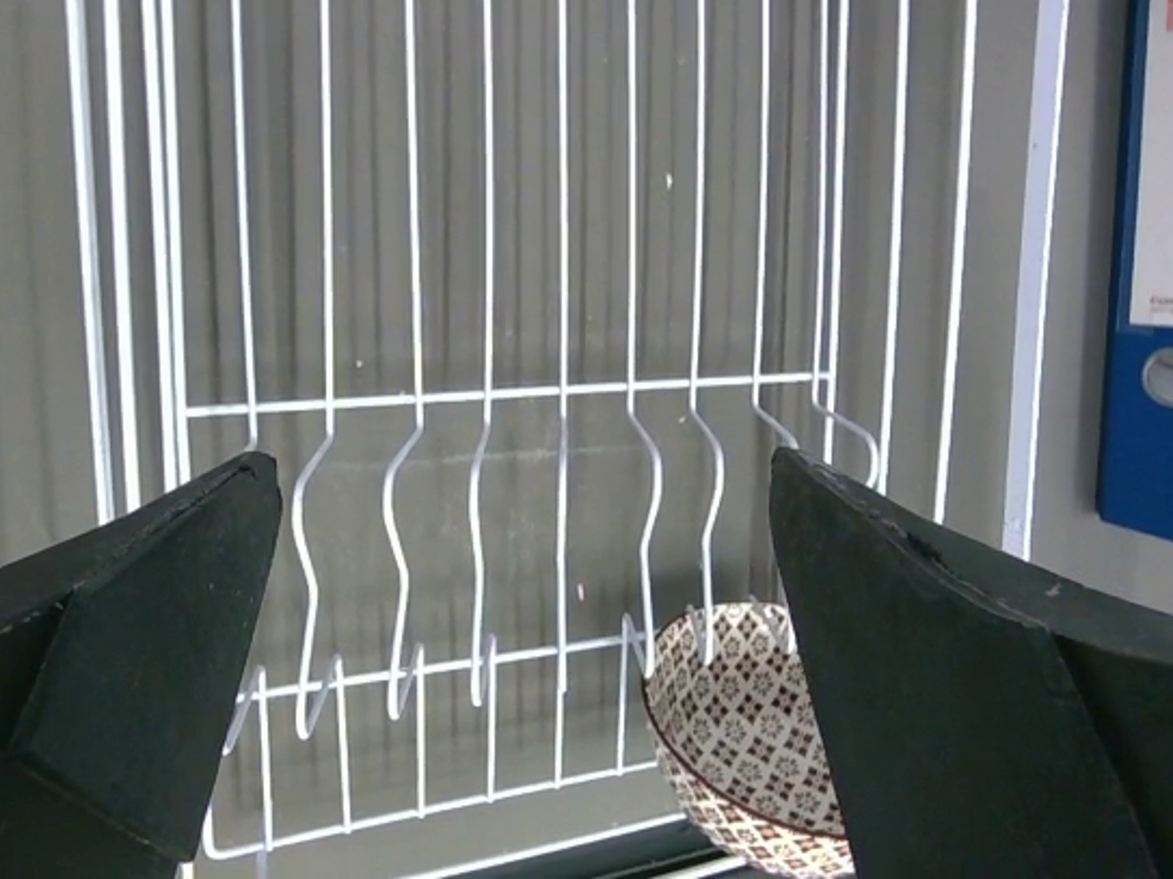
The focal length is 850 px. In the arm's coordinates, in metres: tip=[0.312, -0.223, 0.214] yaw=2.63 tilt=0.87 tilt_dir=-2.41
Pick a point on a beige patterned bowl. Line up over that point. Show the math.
Beige patterned bowl: pixel (744, 718)
Where the gripper would land: (346, 382)
Offset right in the image ≈ 0.165 m
Offset up in the image ≈ -0.151 m
Image right, in the arm's axes = (cos(yaw), sin(yaw)) = (cos(2.63), sin(2.63)) = (-0.872, 0.490)
Image up, in the arm's axes = (-sin(yaw), cos(yaw)) = (-0.490, -0.872)
Move = offset right × image right + offset up × image up = 0.165 × (-0.872, 0.490) + (-0.151) × (-0.490, -0.872) = (-0.070, 0.213) m
New position = tip + move = (0.312, -0.223) + (-0.070, 0.213) = (0.242, -0.010) m
Length of the move = √((-0.070)² + 0.213²) = 0.224 m
Lined up already (within 0.02 m)? 0.224 ≥ 0.02, so no
